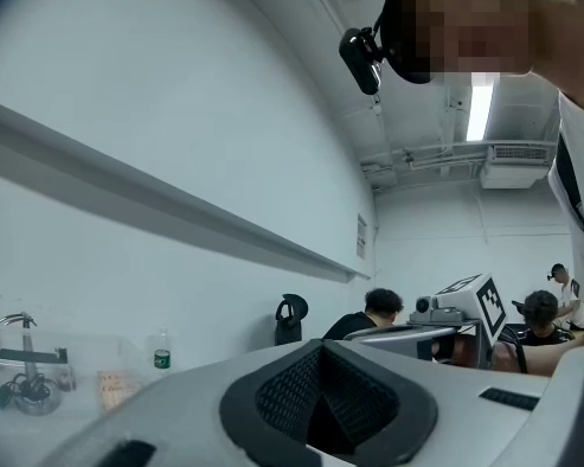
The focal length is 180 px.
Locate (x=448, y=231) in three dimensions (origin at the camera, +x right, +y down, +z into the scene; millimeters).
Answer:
(2147, -82, 1945)

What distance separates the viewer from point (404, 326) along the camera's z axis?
176 millimetres

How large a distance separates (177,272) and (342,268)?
148.8 centimetres

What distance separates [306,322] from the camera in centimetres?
134.1

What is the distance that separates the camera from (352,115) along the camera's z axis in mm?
1635

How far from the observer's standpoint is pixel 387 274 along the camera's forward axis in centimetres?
229.6

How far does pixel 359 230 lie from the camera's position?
211.4 centimetres

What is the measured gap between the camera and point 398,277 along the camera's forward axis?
2189 mm

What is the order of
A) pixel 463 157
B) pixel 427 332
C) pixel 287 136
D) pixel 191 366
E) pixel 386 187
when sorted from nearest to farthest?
pixel 427 332, pixel 191 366, pixel 287 136, pixel 463 157, pixel 386 187

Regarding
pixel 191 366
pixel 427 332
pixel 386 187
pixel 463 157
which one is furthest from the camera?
pixel 386 187

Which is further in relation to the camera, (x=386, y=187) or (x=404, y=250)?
(x=386, y=187)

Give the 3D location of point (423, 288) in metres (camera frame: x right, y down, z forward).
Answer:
(1.753, 0.716, 1.941)

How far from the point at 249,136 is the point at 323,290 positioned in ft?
4.41

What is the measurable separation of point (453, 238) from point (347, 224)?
162.9 centimetres

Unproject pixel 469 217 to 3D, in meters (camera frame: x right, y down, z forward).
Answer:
(2.438, -0.303, 1.799)

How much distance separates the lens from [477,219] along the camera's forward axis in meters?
1.72

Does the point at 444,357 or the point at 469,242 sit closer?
the point at 444,357

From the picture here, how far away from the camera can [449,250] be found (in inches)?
73.62

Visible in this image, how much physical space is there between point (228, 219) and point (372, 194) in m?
2.49

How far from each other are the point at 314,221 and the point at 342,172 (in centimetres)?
82.8

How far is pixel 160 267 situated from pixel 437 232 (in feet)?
9.53

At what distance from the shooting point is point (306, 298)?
1370 millimetres
